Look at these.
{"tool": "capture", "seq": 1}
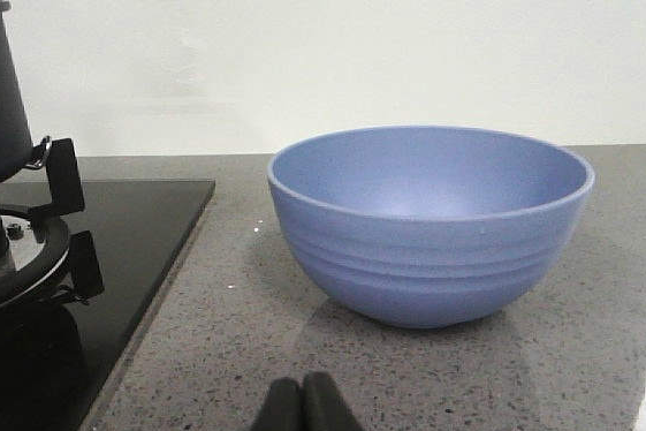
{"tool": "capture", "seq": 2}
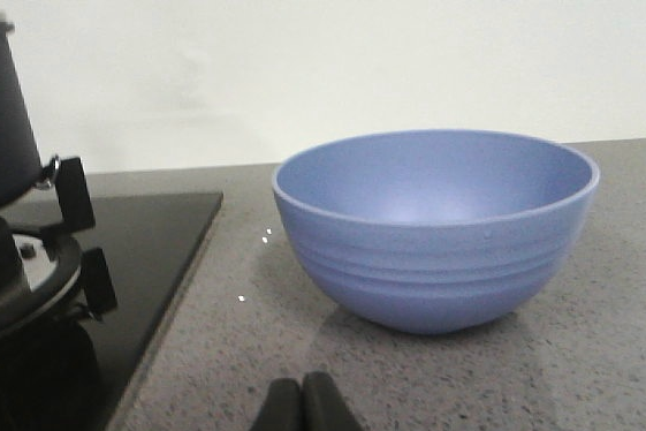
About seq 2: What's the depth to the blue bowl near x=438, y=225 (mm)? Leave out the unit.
205

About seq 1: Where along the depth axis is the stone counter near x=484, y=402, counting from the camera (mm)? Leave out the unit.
226

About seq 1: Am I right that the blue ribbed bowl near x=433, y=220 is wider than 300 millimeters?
no

